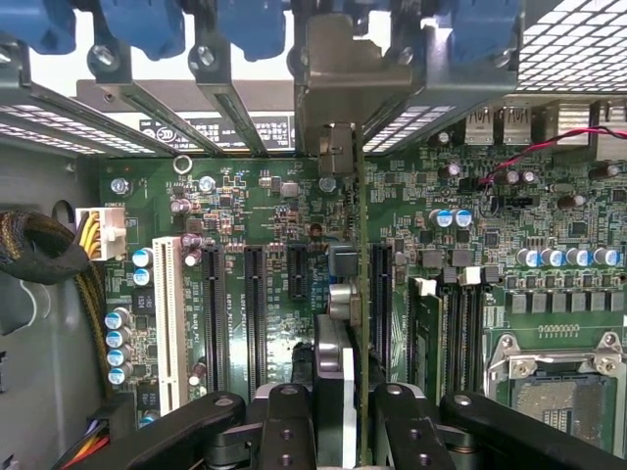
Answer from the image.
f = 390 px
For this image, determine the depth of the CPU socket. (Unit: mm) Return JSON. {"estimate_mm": 200}
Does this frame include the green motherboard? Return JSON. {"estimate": true}
